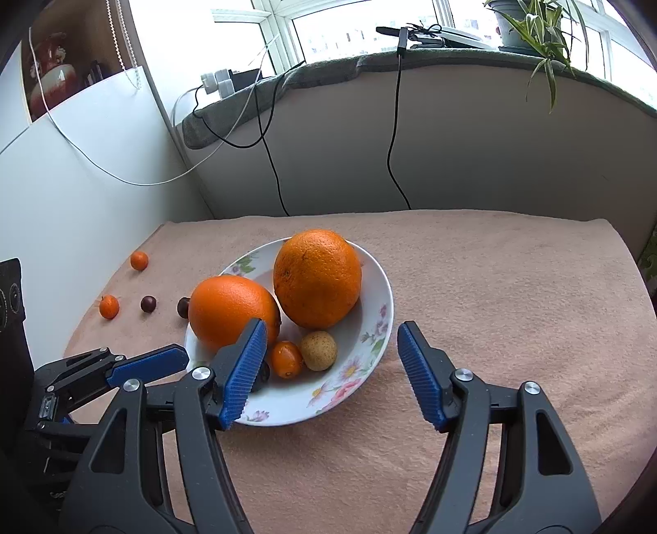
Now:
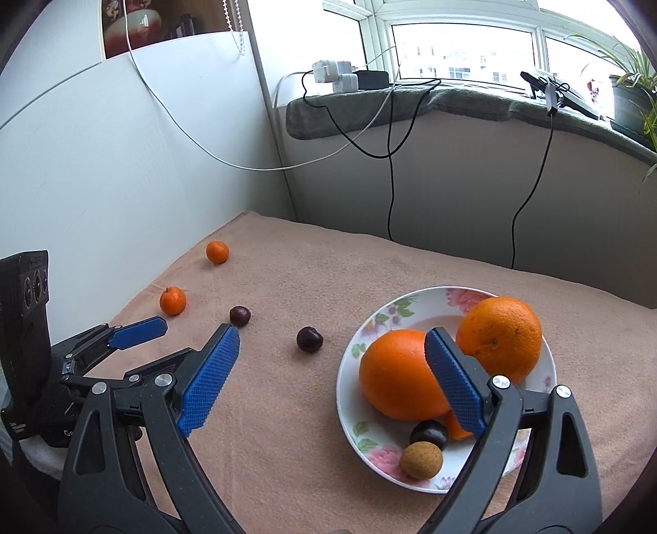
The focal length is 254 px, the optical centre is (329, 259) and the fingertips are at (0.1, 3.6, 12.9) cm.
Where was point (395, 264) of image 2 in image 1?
[262, 234]
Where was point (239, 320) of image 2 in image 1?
[148, 307]
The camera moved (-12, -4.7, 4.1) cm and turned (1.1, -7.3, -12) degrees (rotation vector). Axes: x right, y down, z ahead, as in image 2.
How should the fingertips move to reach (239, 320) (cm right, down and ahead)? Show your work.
Match in image 1: (148, 307)
Lens distortion: too large to triangulate
Estimated depth ≈ 26.5 cm
Right of the camera ≈ -10.1 cm
Down from the camera ≈ 6.7 cm
From the fingertips = (right, down, depth) − fingertips = (-10.1, 6.7, 26.5) − (0.1, 3.6, 12.9) = (-10.2, 3.1, 13.6) cm
Between the fingers? no
